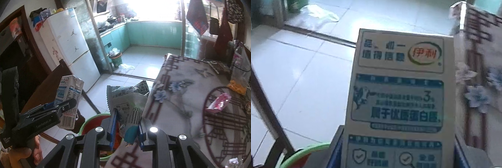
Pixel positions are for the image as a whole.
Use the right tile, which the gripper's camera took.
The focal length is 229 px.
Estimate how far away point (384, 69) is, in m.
0.107
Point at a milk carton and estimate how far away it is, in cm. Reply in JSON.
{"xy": [398, 136], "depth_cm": 9.7}
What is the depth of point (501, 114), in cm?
40.7
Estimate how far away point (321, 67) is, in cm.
138.4
